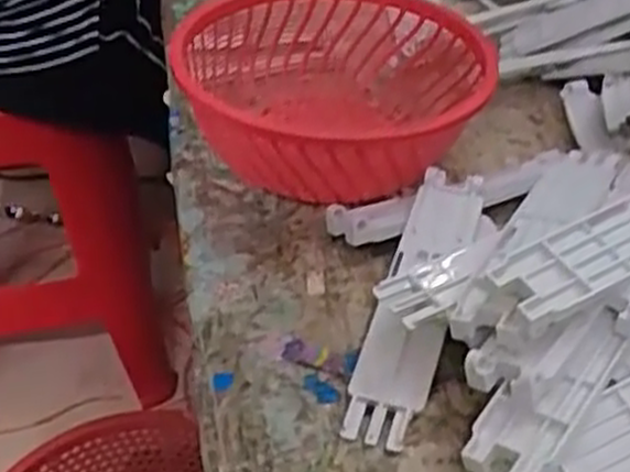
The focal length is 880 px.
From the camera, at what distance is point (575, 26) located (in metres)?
0.780

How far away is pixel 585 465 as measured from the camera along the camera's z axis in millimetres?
397

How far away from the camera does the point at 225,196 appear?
59.8cm

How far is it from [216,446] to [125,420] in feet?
2.448

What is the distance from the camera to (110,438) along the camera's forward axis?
1131 millimetres

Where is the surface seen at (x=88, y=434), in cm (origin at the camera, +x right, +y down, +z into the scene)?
(-28.5, 25.0, 111.9)

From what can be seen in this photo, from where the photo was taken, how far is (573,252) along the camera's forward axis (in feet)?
1.432

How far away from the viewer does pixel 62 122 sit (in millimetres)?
1062

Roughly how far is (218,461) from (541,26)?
1.726 ft

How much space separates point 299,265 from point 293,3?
0.258m

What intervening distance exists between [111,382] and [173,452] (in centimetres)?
22.2

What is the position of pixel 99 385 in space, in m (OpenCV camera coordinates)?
(-0.325, 0.226, 1.336)

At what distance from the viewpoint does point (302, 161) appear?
54.2 cm

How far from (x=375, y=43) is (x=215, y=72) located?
5.19 inches

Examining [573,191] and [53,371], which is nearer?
[573,191]

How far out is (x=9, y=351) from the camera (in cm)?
137.3

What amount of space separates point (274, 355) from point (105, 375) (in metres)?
0.915

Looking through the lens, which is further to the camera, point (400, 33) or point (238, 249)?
point (400, 33)

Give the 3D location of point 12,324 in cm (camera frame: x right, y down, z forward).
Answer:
(-42.2, 12.3, 123.3)

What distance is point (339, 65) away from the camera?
72.7 centimetres

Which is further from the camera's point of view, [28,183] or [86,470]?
[28,183]

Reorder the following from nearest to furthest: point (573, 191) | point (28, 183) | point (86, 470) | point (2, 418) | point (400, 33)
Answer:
1. point (573, 191)
2. point (400, 33)
3. point (86, 470)
4. point (2, 418)
5. point (28, 183)

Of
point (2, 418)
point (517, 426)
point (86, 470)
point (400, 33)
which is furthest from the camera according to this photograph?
point (2, 418)
